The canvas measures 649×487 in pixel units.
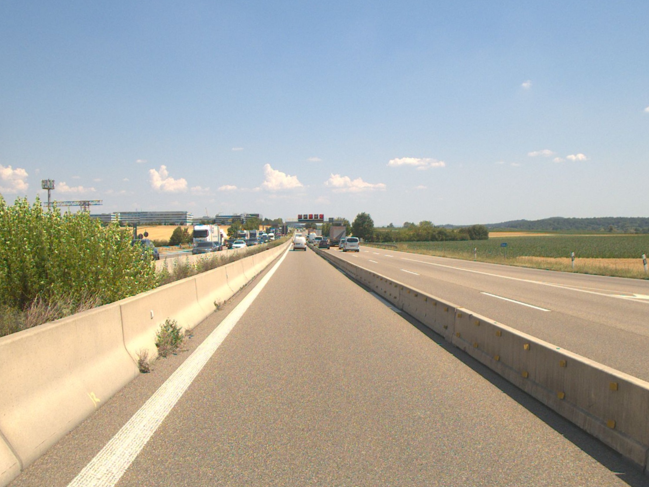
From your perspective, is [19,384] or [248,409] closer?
[19,384]

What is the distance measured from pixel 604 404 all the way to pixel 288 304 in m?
12.3

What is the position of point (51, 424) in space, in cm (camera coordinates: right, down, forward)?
(-205, 130, 526)

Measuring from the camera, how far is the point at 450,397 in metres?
7.11

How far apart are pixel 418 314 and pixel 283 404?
7.94 meters

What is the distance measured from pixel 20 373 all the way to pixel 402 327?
8.67 meters

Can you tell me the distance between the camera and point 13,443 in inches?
185

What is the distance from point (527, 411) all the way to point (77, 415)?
3997 millimetres

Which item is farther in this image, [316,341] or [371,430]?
[316,341]

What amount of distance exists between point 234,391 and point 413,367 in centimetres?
250

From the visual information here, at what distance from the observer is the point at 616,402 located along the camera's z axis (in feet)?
18.0

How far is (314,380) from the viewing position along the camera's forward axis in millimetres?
7910

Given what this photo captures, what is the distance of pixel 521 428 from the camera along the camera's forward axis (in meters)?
6.03

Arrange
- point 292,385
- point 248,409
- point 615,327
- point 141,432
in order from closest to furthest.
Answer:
point 141,432
point 248,409
point 292,385
point 615,327

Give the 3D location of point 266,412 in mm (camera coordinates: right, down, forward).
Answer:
(-529, 1465, 6427)

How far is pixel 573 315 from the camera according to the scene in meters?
15.5

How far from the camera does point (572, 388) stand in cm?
635

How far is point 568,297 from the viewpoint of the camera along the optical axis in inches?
819

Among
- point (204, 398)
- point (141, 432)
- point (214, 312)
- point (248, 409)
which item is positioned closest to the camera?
point (141, 432)

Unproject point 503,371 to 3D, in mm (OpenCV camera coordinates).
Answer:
(2078, 1410, 8212)

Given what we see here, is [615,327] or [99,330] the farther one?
[615,327]

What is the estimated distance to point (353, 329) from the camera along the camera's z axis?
12.5 m

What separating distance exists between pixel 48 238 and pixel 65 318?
8.49ft
